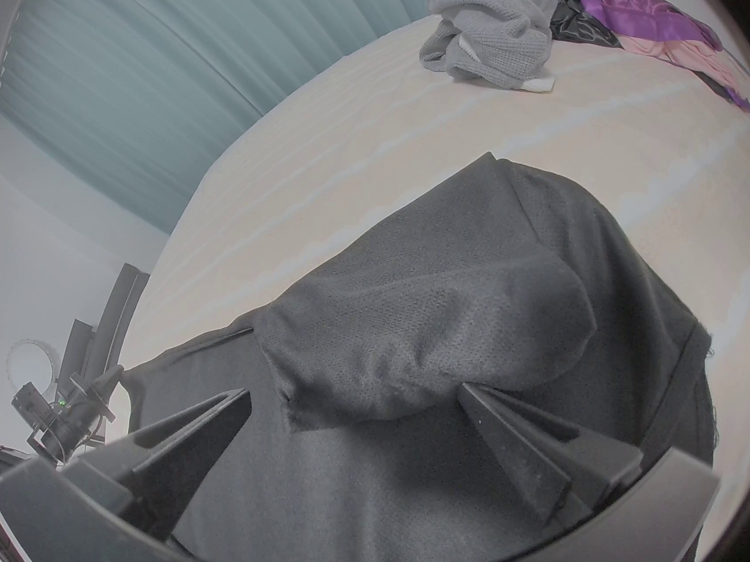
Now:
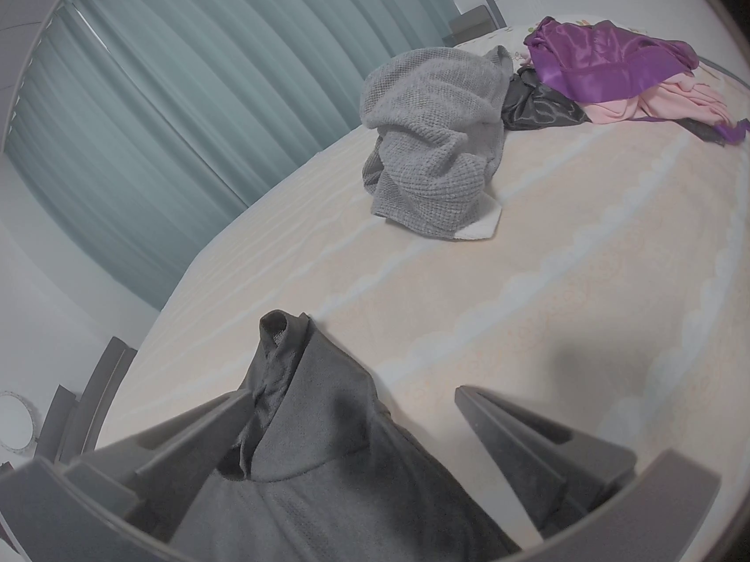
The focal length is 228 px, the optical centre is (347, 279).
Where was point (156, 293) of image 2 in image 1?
[165, 216]
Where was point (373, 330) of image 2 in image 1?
[466, 136]
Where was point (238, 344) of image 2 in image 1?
[304, 187]
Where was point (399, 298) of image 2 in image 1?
[483, 118]
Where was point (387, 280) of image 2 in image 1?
[468, 111]
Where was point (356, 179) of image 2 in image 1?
[409, 62]
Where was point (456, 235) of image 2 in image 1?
[524, 84]
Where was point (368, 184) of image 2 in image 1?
[427, 60]
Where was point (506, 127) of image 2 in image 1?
[553, 35]
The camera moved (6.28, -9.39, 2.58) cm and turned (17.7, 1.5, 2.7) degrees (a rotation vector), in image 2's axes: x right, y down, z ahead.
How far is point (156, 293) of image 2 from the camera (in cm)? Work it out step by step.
Same point in image 1: (165, 216)
Lens distortion: too large to triangulate
Depth ≈ 181.7 cm
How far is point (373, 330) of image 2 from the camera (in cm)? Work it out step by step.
Same point in image 1: (466, 136)
Lens distortion: too large to triangulate
Depth ≈ 14.3 cm
